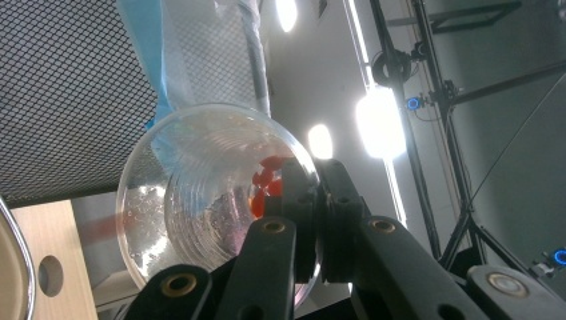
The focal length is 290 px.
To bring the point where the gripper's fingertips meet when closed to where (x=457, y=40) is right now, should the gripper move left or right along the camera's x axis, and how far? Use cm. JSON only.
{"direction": "right", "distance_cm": 143.2}

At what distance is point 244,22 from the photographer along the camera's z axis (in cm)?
17.8

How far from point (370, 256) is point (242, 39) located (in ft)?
0.51

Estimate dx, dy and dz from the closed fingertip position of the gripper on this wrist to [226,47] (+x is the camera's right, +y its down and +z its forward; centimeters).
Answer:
(-4.3, -7.5, 6.4)

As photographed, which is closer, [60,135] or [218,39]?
[218,39]

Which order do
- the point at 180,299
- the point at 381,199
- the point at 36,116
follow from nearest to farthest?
1. the point at 180,299
2. the point at 36,116
3. the point at 381,199

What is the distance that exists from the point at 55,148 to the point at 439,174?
8.591 ft

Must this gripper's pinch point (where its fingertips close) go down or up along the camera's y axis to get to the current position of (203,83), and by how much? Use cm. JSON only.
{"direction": "up", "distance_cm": 5.4}

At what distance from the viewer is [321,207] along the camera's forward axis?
8.6 centimetres

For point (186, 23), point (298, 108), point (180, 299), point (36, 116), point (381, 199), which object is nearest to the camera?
point (180, 299)

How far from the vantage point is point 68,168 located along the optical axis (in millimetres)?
223

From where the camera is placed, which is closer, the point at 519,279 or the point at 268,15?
the point at 519,279

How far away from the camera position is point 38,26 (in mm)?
171

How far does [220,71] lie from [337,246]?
0.462 ft

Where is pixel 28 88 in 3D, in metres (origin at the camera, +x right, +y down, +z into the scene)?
(-0.156, -0.044, 0.177)

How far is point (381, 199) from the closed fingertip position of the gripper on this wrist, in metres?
2.67

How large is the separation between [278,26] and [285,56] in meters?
0.29

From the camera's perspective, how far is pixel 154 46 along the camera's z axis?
0.16m

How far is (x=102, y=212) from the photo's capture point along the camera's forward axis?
1.94 metres

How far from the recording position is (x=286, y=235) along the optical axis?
0.222 ft

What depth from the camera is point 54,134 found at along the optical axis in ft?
0.64

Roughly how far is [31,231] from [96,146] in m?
0.21

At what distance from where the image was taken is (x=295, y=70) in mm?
2754

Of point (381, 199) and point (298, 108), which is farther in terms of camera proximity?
point (298, 108)

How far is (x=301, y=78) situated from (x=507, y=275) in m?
2.82

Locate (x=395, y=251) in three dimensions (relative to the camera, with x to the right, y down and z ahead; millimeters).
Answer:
(24, 19, 61)

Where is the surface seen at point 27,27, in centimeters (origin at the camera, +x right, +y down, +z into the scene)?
(-15.0, -7.8, 17.0)
